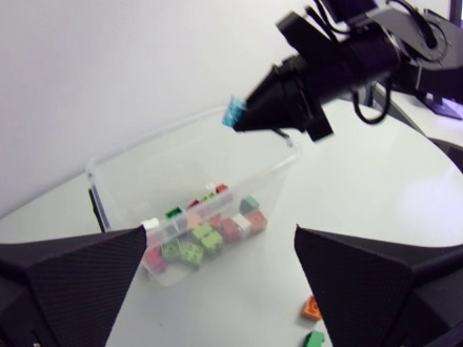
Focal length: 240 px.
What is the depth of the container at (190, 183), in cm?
41.7
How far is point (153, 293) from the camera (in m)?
0.342
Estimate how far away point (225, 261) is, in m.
0.389
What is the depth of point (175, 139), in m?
0.401
